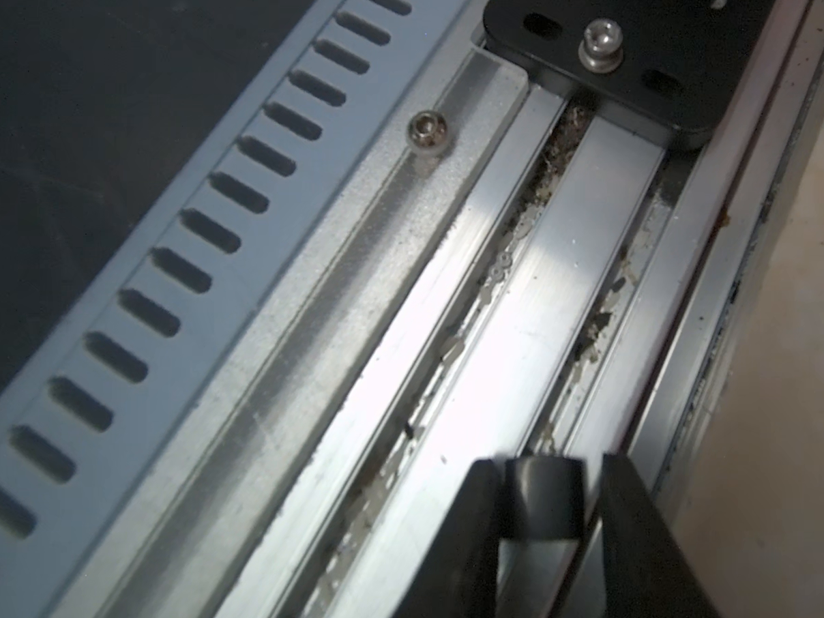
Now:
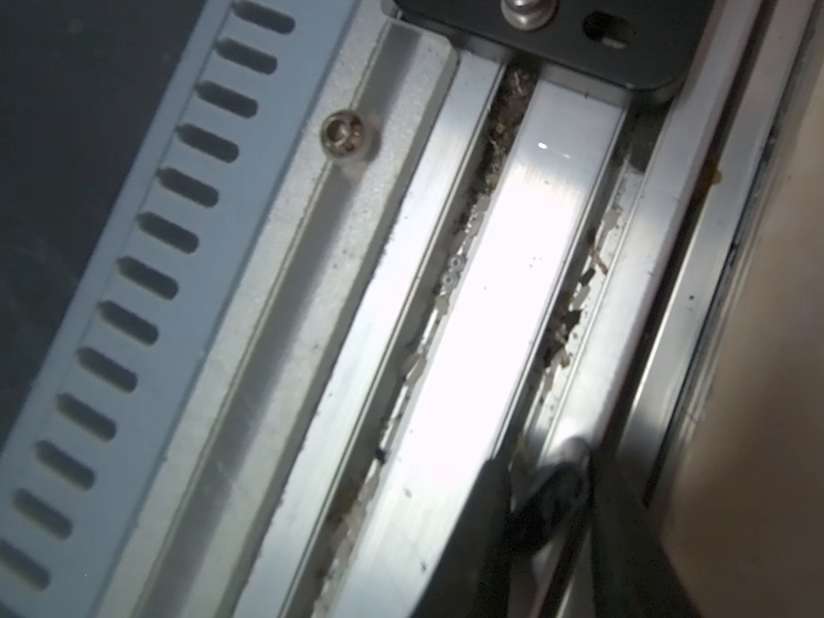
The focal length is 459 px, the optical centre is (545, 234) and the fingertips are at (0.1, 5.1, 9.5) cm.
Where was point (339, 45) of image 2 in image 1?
[427, 62]
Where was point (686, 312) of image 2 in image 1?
[696, 331]
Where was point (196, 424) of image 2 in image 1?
[237, 373]
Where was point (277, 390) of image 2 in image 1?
[328, 349]
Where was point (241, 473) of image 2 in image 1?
[278, 425]
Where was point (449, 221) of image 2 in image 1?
[502, 223]
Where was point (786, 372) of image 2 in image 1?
[788, 377]
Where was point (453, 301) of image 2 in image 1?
[496, 293]
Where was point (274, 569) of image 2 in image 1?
[291, 532]
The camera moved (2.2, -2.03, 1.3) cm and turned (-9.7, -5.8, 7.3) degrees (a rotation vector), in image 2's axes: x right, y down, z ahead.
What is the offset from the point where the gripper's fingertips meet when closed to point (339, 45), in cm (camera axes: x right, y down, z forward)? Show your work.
Same point in image 1: (427, 62)
Lens distortion: small
Without the rotation = (427, 62) rotated by (9.7, 5.8, -7.3) degrees = (441, -13)
Parallax in x = 441 − 339 = 102 px
Pixels from centre = 441 − 545 = -104 px
Depth = (focal length × move right − pixels from centre × move ahead) ÷ parallax = (459 × 2.2 − (-104) × 1.3) ÷ 102 = (1009.8 − (-135.2)) ÷ 102 = 1145 ÷ 102 = 11.2 cm
Right of the camera ≈ -5.1 cm
Down from the camera ≈ -4.3 cm
From the fingertips = (right, down, depth) − fingertips = (-5.1, -4.3, 11.2) − (0.1, 5.1, 9.5) = (-5.2, -9.4, 1.7) cm
Between the fingers? no
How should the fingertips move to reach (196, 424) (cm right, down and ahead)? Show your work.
Same point in image 1: (237, 373)
Lens distortion: small
Without the rotation = (237, 373) rotated by (9.7, 5.8, -7.3) degrees = (324, 318)
Parallax in x = 324 − 196 = 128 px
Pixels from centre = 324 − 545 = -221 px
Depth = (focal length × move right − pixels from centre × move ahead) ÷ parallax = (459 × 2.2 − (-221) × 1.3) ÷ 128 = (1009.8 − (-287.3)) ÷ 128 = 1297.1 ÷ 128 = 10.1 cm
Right of the camera ≈ -7.7 cm
Down from the camera ≈ 4.0 cm
From the fingertips = (right, down, depth) − fingertips = (-7.7, 4.0, 10.1) − (0.1, 5.1, 9.5) = (-7.8, -1.1, 0.6) cm
Between the fingers? no
